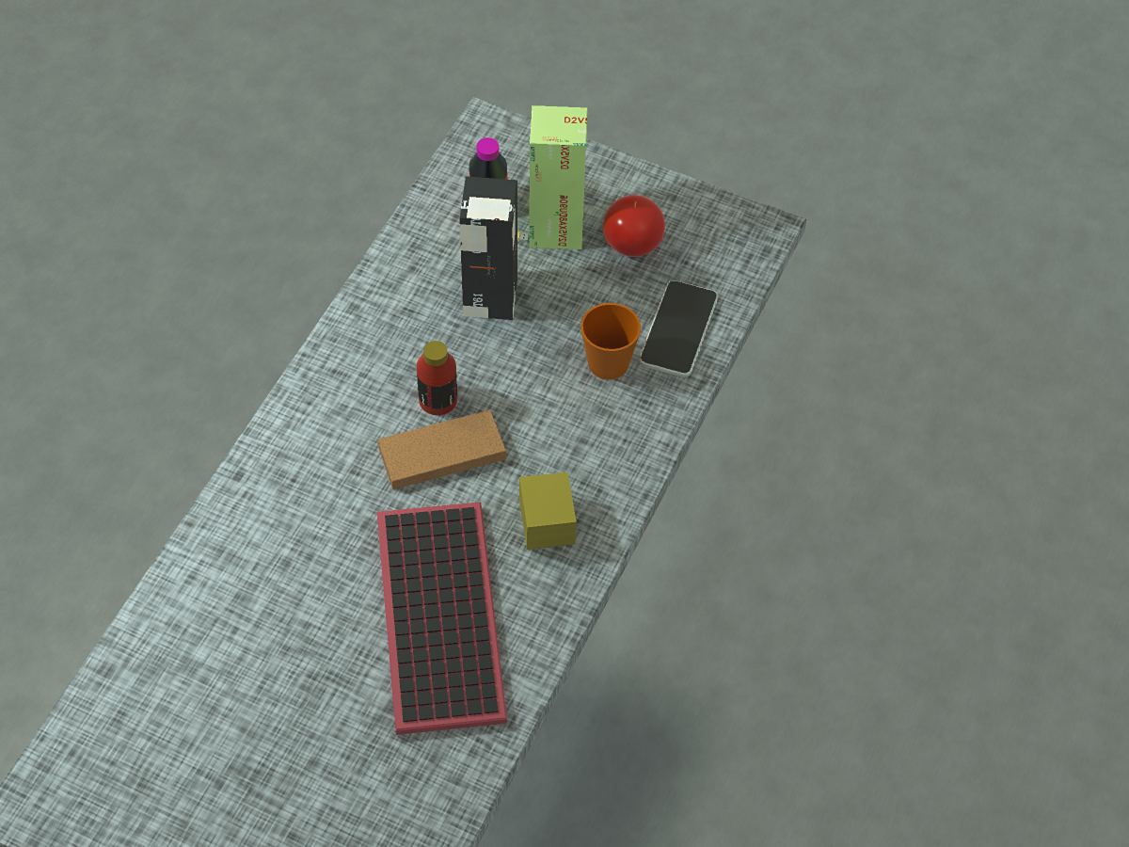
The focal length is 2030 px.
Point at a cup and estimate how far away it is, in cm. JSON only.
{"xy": [610, 339], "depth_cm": 267.4}
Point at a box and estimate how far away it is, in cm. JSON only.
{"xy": [489, 247], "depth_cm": 258.8}
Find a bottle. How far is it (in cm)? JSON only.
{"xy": [437, 379], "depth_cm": 255.8}
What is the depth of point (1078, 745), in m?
3.25
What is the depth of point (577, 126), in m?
2.62
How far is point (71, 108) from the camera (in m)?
3.99
